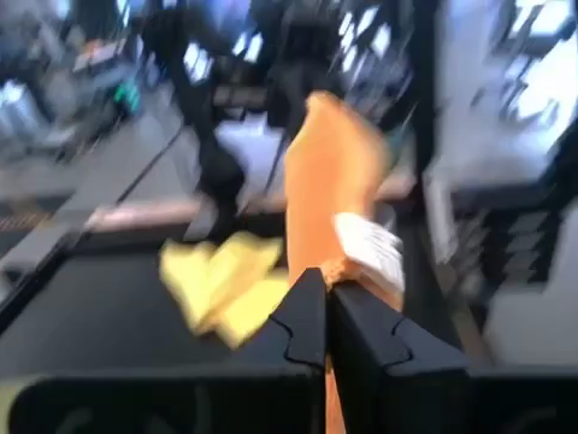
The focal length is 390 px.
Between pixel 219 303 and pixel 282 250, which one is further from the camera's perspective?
pixel 282 250

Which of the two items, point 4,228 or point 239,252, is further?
point 4,228

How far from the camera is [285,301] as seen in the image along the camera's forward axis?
0.272 ft

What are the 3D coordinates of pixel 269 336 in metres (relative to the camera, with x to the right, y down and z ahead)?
(-0.003, 0.021, 0.067)

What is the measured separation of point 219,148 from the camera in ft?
2.199

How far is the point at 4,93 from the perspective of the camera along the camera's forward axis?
396.6cm

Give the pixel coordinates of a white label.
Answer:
(369, 252)

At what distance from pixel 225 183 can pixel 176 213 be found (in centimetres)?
22.6

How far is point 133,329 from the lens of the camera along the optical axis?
585mm

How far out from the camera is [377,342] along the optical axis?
65mm

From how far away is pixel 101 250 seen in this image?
78.9 cm

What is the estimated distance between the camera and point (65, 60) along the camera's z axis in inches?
164.95

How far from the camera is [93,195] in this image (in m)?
3.213

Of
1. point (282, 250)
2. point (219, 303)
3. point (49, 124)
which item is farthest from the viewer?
point (49, 124)

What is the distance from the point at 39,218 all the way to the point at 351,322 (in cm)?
348.6

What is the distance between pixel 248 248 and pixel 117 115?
4677 millimetres

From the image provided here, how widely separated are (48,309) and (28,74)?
4.387 m

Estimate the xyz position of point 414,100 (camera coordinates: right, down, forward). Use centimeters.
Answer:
(17.3, -15.9, 53.5)
